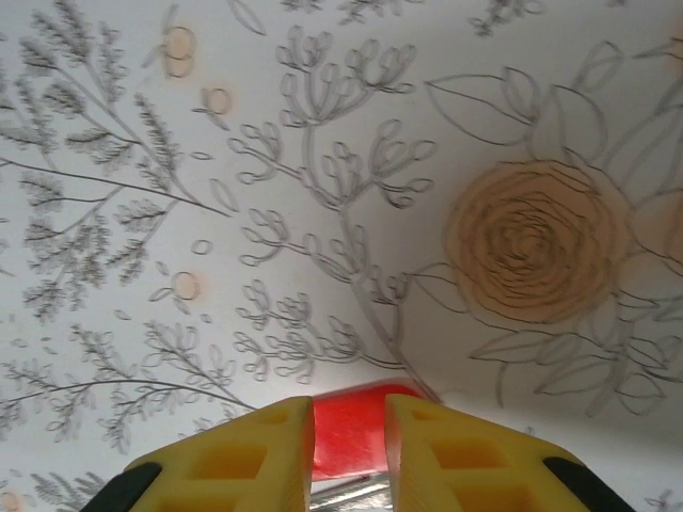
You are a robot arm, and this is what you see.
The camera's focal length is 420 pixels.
Input: Reply with right or left: which side of the floral table cover at pixel (320, 160) is the peach rose on in the image?
Output: Right
Input: Picture-wise, is the floral table cover at pixel (320, 160) up or down from the peach rose?
Output: Up
Input: Does a 2 cm forward stroke of the gripper carry the fingertips past the floral table cover at pixel (320, 160)?
Output: No
